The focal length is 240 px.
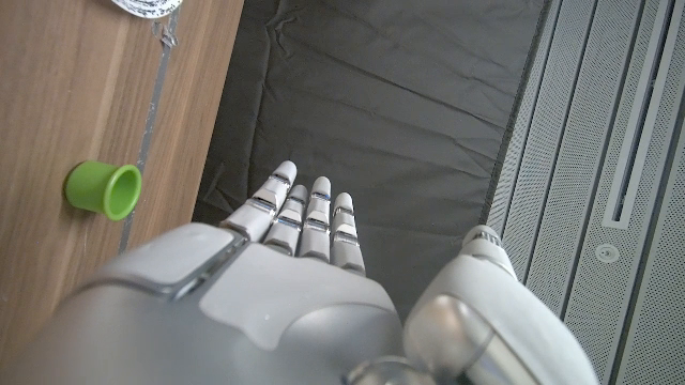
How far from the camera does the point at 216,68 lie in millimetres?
469

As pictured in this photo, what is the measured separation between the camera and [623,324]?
0.919 meters

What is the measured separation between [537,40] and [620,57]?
803 millimetres

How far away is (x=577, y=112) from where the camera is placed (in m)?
1.229

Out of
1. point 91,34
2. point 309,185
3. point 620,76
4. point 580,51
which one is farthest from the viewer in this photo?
point 580,51

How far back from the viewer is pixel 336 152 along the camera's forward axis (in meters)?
0.634

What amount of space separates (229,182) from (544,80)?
69.17 inches

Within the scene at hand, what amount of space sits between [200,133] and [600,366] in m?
1.568

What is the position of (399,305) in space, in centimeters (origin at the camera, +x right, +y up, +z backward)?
(16.9, -30.8, -75.8)

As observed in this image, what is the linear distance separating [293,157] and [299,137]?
0.162 feet

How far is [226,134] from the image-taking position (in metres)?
0.556

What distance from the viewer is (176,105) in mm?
348

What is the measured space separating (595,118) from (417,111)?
112.2 cm

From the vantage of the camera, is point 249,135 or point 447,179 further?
point 447,179

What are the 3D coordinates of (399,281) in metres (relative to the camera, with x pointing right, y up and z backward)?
(0.166, -0.234, -0.745)

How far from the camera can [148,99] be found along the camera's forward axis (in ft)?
0.917

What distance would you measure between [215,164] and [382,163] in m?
0.426

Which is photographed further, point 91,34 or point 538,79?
point 538,79

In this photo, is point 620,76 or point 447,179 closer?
point 447,179

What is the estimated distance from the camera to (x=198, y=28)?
0.358 meters

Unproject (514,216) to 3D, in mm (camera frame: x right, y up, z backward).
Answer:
(979, -84, -1389)

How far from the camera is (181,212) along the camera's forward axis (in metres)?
0.469

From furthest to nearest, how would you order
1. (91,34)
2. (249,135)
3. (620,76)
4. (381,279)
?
(620,76)
(381,279)
(249,135)
(91,34)
